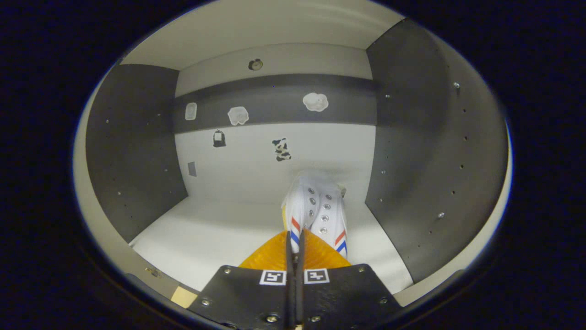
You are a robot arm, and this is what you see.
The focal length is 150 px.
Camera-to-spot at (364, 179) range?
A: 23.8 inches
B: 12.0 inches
B
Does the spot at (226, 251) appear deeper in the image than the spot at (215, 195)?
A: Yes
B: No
B
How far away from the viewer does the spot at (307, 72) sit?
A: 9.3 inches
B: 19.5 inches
A
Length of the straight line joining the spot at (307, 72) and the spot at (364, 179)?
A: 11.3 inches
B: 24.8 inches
A
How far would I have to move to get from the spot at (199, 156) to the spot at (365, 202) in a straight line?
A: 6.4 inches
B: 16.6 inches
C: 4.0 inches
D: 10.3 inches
B
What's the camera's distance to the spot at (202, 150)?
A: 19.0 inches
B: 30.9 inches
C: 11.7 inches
C
